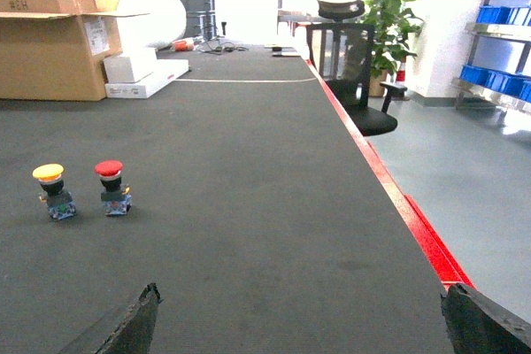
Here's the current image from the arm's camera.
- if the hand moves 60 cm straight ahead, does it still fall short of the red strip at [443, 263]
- no
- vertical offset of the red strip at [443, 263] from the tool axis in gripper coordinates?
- down: 21.3 cm
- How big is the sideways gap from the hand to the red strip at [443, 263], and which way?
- right: 21.4 cm
